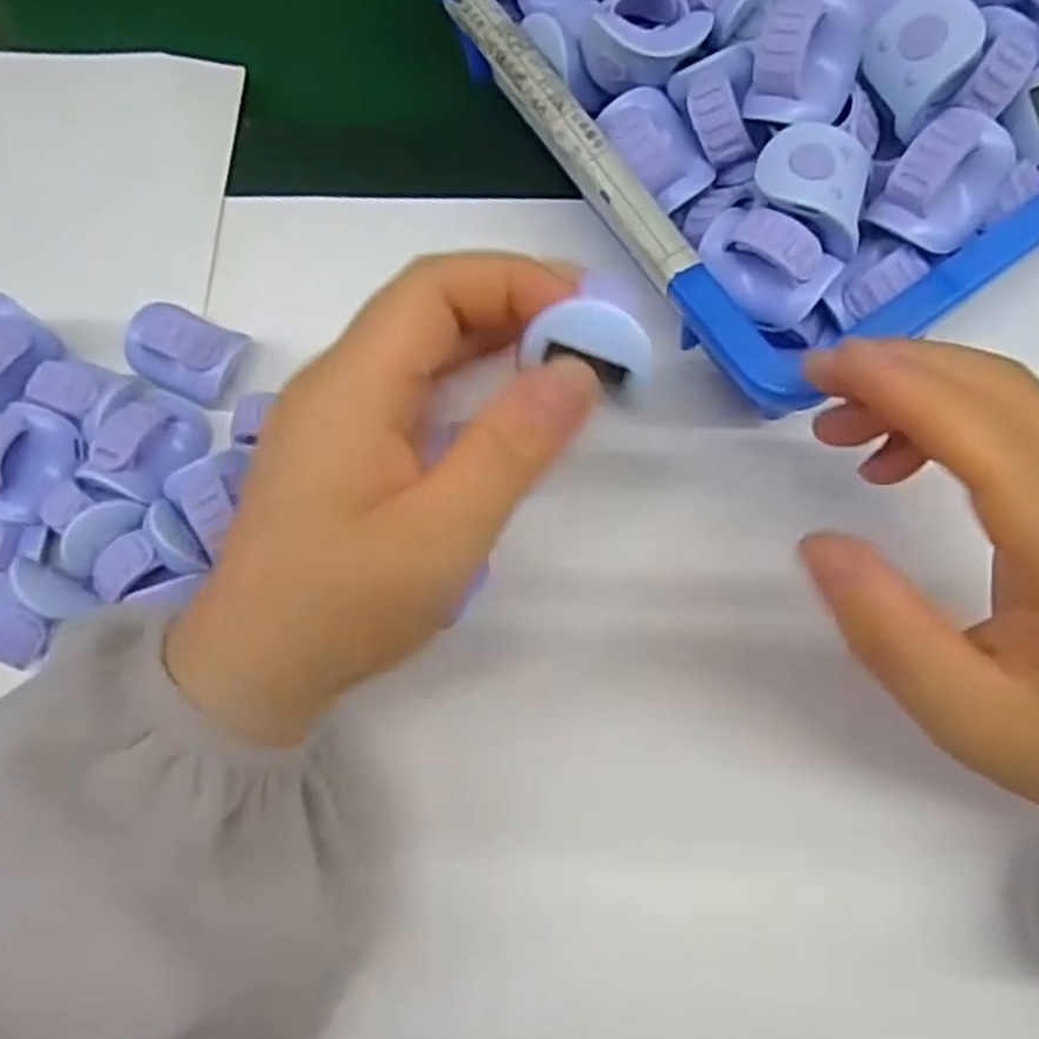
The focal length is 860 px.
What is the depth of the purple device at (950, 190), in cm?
25.9
